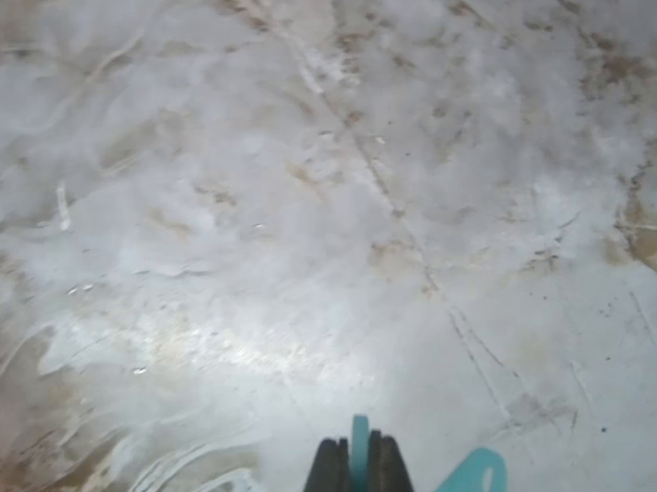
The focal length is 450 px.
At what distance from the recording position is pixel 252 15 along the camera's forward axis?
0.149 meters

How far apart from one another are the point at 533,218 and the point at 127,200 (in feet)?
0.490

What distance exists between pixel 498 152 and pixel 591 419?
110mm

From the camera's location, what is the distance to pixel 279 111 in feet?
0.516

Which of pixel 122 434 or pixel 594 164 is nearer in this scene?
pixel 594 164

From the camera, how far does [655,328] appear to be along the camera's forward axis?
167mm

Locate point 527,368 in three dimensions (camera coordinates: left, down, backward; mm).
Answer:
(-79, 44, -177)

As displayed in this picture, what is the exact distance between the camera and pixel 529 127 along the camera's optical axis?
151 millimetres

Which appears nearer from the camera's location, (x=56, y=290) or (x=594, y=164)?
(x=594, y=164)

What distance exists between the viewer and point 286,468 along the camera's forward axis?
0.200 m

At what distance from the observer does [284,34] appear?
150 mm

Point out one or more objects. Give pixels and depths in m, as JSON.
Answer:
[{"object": "teal clothespin", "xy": [467, 490], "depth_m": 0.196}]

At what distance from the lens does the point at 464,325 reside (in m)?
0.174

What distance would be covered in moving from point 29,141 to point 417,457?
0.188m

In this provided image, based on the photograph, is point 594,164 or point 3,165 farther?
point 3,165

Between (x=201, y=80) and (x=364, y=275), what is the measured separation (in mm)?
88

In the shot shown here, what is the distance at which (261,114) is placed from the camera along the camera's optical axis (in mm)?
158

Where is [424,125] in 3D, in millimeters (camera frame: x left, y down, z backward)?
(-34, -40, -154)
